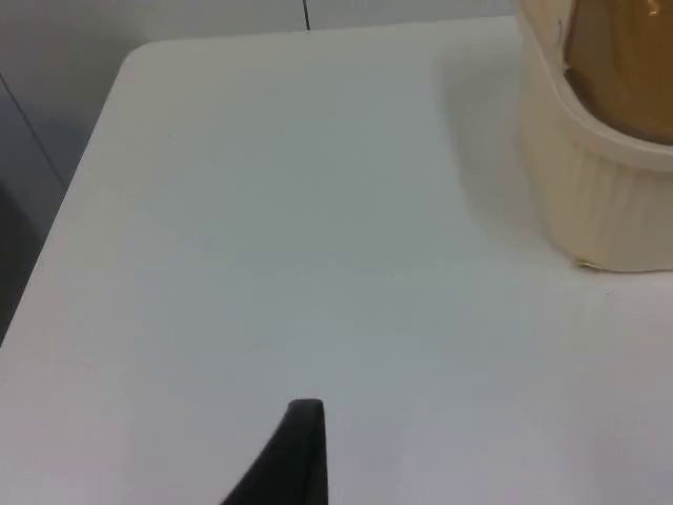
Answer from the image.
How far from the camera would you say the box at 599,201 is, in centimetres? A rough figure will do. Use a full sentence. The depth of the box at 599,201 is 44 cm.
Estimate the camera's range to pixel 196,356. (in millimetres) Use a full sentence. Pixel 196,356 appears at a camera distance of 463 mm.
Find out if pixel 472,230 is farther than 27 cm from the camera yes
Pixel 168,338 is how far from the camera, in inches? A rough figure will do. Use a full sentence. From the viewpoint of this photo, pixel 168,338 is 19 in away.
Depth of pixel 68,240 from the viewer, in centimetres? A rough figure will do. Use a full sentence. Relative to the camera, pixel 68,240 sits at a depth of 55 cm.
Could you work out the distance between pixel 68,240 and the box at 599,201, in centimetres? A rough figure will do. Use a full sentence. distance from pixel 68,240 to the box at 599,201 is roughly 42 cm
